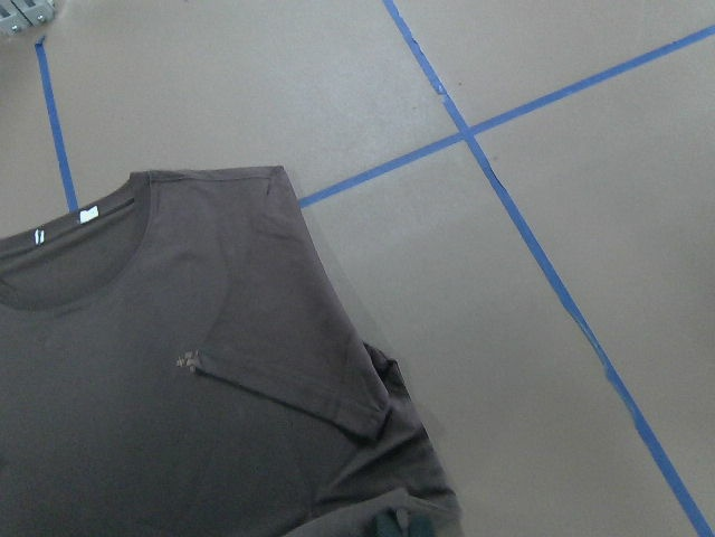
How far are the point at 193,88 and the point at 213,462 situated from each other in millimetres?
394

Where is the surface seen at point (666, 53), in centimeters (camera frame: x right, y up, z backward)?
(31.2, 21.7, -52.3)

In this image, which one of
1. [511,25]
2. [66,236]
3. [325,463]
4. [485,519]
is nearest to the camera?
[485,519]

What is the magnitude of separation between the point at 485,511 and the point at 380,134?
354mm

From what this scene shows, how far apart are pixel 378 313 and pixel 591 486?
0.695 ft

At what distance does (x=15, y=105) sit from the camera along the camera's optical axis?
1.950ft

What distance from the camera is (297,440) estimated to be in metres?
0.424

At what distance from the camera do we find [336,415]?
1.402 ft

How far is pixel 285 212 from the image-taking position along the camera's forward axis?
0.502 m

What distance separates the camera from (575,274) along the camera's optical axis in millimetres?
450

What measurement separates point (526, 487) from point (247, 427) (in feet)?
0.743

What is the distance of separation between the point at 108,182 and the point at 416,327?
1.160 ft

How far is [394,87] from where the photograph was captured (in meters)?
0.545

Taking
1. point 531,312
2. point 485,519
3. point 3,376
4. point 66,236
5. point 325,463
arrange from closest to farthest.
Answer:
point 485,519
point 325,463
point 531,312
point 3,376
point 66,236

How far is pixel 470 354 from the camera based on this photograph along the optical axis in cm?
43.5

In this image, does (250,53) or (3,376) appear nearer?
(3,376)

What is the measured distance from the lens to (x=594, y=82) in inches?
20.45

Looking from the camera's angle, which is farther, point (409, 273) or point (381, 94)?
point (381, 94)

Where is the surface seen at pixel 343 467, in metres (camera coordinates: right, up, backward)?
(-0.012, -0.160, -0.412)

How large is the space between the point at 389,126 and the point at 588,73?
0.209 metres

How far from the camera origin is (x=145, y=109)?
572 millimetres

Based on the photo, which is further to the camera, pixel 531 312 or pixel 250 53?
pixel 250 53

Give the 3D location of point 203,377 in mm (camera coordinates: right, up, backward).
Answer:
(-135, -97, -451)
